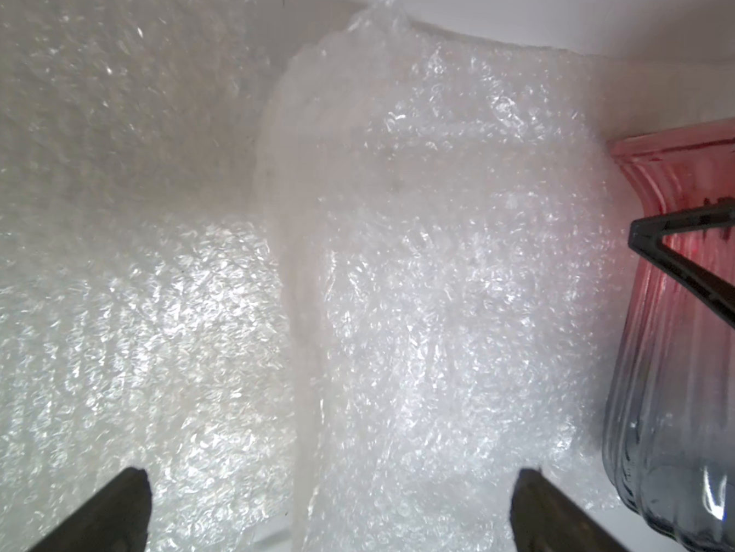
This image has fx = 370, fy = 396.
> I want to know how far point (177, 355) is from point (524, 251). Measure in mm.
Approximately 206 mm
> What's the range from the camera to point (589, 157) in mm?
Approximately 244 mm
> what depth is point (618, 290) at
Measure in mm.
Approximately 274 mm
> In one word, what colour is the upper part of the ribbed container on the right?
Red
> Estimate depth: the bubble wrap at pixel (405, 264). Measure in mm.
Approximately 208 mm
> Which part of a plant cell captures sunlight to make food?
The chloroplast captures sunlight to make food.
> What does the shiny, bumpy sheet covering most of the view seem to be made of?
Clear plastic.
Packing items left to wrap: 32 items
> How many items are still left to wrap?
There are 32 items left to wrap.
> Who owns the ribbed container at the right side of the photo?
Can't tell from the photo.
